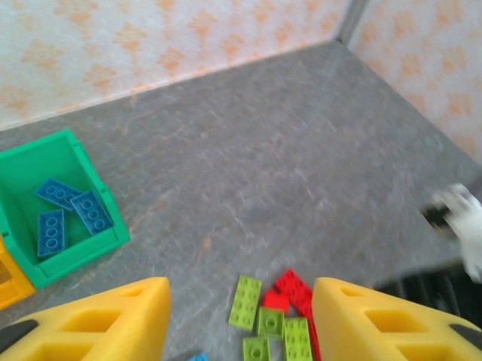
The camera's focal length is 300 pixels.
How far does the hand need to go straight ahead to be even with the green bin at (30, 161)?
[1] 31.1 centimetres
[2] 19.2 centimetres
Answer: 1
If I wanted my jaws lined up with the green bin, how far would I slide sideways?
[1] 29.8 centimetres to the right
[2] 29.8 centimetres to the left
Answer: 2
